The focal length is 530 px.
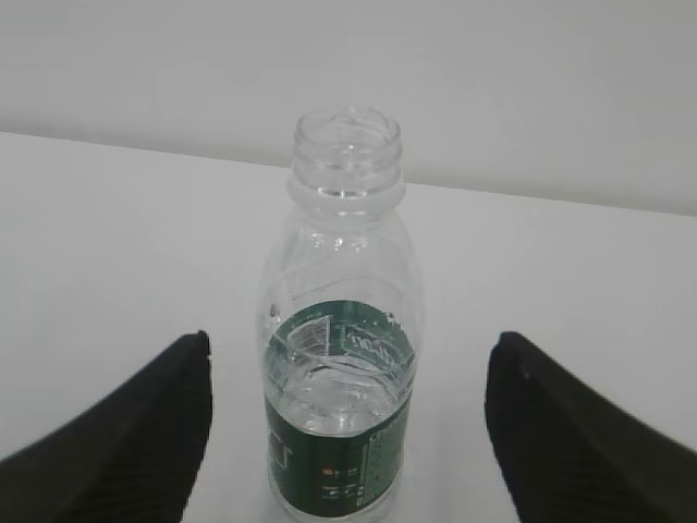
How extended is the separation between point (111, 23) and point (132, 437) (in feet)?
1.477

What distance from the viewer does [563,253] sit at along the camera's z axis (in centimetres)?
39.1

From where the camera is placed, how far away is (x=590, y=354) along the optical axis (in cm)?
31.5

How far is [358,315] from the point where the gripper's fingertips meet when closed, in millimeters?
59

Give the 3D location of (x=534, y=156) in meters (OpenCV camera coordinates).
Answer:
(0.155, -0.073, 0.453)

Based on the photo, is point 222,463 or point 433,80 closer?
point 222,463

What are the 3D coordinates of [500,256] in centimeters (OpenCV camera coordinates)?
(10.8, 1.0, 38.6)

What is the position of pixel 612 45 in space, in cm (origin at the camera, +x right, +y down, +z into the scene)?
(18.8, -14.2, 38.7)

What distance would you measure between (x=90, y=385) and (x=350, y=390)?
175mm

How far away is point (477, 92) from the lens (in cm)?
42.6

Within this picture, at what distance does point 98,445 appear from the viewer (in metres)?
0.075

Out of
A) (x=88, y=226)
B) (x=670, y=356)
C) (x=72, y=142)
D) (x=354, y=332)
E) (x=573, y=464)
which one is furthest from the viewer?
(x=72, y=142)

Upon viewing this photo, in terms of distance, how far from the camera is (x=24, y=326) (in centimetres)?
31.6

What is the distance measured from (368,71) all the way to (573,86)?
0.158m

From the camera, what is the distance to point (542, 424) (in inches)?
3.55

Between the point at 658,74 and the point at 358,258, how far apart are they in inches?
10.16

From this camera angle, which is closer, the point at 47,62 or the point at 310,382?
the point at 310,382

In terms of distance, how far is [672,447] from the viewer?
7.4 cm

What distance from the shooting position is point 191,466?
0.352 feet

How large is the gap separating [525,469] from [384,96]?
0.380m

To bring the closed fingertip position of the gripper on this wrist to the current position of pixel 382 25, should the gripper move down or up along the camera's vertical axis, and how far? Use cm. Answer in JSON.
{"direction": "up", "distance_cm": 19.0}

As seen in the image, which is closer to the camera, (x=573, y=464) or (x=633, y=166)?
(x=573, y=464)

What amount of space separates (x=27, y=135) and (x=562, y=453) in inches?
23.07

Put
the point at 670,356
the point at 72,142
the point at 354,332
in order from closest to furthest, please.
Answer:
the point at 354,332 → the point at 670,356 → the point at 72,142

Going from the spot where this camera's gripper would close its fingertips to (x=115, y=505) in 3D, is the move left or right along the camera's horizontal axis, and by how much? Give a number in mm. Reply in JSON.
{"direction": "left", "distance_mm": 32}

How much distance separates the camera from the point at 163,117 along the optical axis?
1.614 feet

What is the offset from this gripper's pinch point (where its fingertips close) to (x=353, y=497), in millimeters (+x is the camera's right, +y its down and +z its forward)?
(2, 71, 82)
